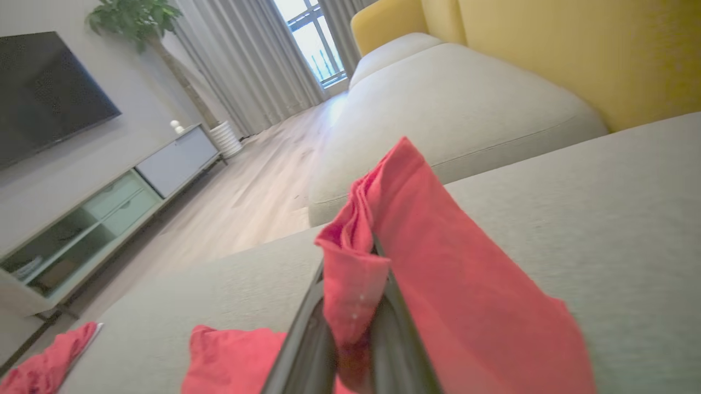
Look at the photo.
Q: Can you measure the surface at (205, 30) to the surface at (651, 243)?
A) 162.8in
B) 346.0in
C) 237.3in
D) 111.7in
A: A
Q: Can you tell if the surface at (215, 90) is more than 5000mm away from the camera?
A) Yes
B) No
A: B
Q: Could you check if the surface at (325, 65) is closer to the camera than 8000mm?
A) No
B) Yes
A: B
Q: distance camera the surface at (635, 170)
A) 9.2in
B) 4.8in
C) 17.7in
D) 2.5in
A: A
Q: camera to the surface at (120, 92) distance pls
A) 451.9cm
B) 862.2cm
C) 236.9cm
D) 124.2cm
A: C
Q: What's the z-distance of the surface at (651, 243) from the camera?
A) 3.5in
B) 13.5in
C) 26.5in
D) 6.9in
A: D
